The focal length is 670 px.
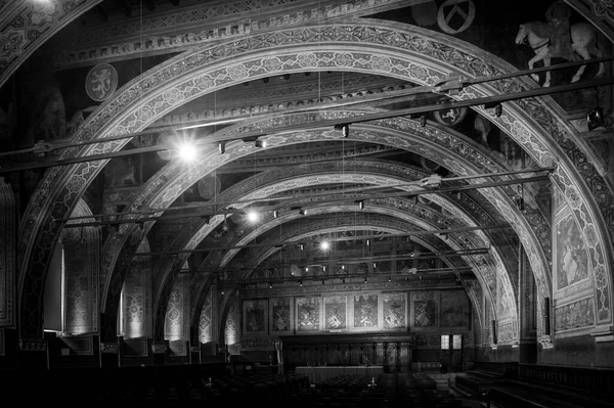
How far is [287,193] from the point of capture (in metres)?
28.2

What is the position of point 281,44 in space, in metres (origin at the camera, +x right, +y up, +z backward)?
(-0.52, 3.33, -13.92)

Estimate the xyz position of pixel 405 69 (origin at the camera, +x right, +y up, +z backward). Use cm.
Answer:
(201, 275, -1361)

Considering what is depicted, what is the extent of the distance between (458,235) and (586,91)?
674 inches

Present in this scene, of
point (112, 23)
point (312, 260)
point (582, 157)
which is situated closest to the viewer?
point (582, 157)

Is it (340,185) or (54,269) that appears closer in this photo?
(54,269)

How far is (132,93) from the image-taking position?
50.0 ft

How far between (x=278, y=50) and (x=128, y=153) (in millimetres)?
4123

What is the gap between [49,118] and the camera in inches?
619

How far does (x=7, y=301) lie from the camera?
15.8 metres

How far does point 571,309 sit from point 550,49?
580 centimetres

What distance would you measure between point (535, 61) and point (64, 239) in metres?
15.6

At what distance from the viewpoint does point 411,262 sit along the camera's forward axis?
3762cm

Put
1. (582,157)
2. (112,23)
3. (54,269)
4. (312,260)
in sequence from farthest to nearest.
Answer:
1. (312,260)
2. (54,269)
3. (112,23)
4. (582,157)

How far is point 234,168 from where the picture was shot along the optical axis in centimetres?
2472

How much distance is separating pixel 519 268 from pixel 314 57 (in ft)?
37.2

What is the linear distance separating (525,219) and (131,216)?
470 inches

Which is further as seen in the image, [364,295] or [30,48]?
[364,295]

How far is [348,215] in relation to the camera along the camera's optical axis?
34.0 metres

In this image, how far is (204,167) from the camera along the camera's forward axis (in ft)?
68.0

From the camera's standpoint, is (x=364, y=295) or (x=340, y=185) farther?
(x=364, y=295)

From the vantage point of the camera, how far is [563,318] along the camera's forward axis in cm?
1507

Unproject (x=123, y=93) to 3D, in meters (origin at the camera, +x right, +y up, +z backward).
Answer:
(-4.19, 2.52, -15.23)
